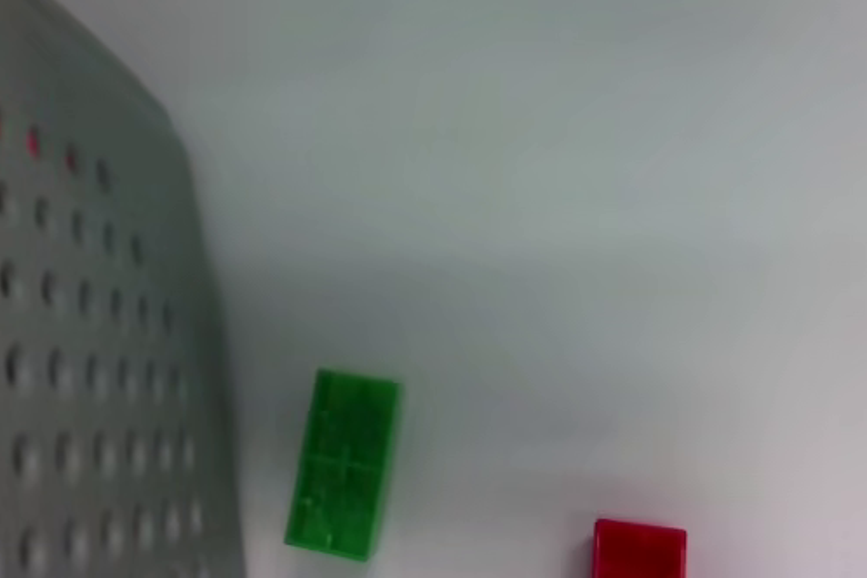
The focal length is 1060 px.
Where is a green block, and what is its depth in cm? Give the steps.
Pixel: (345, 462)
Edge pixels: (300, 456), (387, 473)
Apparent size = √((387 − 300)² + (473 − 456)²) = 89 px
Actual size ≈ 1.6 cm
Distance = focal length × actual size / apparent size = 1060 × 1.6 / 89 = 19.1 cm
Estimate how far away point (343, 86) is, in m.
0.219
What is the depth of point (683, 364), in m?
0.196
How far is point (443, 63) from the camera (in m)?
0.216
